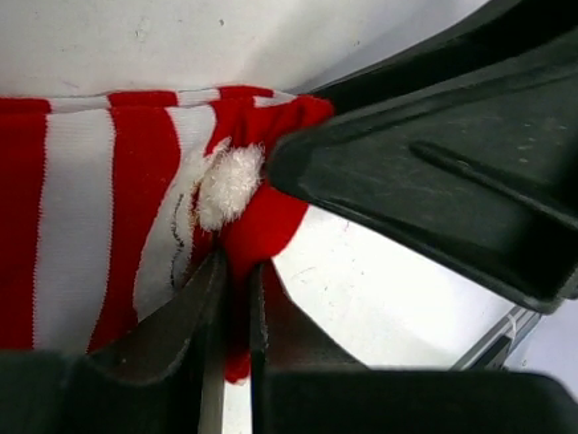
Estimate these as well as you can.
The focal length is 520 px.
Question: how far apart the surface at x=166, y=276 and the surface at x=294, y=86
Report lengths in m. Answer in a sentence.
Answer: Going straight from the surface at x=166, y=276 to the surface at x=294, y=86 covers 0.069 m.

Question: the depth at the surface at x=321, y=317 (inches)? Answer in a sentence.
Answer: The distance from the camera to the surface at x=321, y=317 is 9.0 in.

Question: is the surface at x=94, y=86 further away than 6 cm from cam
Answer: Yep

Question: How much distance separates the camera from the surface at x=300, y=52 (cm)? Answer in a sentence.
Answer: Seen from the camera, the surface at x=300, y=52 lies at a depth of 15.5 cm.

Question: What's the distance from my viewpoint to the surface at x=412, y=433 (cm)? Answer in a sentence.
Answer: In camera coordinates, the surface at x=412, y=433 has a depth of 3.2 cm.

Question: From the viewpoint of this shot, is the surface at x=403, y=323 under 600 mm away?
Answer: Yep

